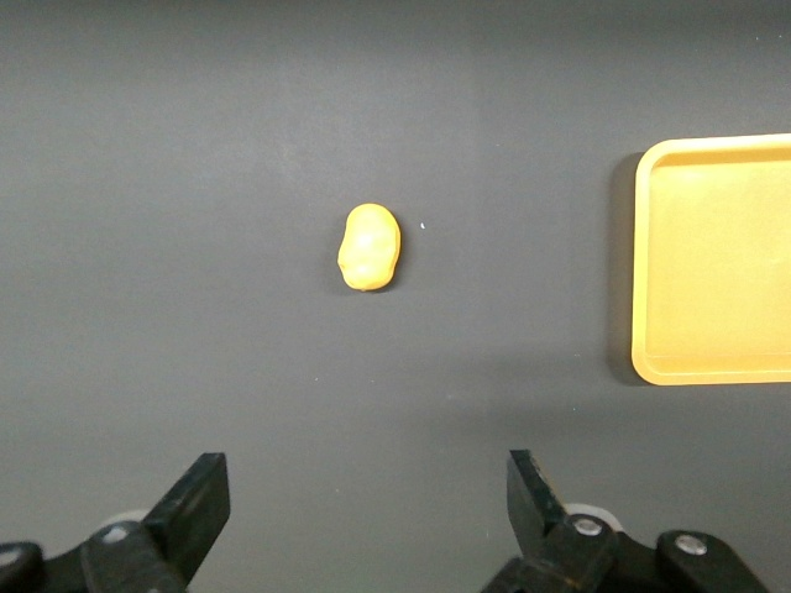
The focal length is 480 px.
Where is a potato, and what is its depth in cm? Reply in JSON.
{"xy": [368, 247], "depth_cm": 50.6}
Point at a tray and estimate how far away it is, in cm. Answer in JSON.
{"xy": [645, 264], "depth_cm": 50.8}
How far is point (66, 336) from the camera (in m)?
0.586
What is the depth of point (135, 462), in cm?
60.4
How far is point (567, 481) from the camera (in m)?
0.579
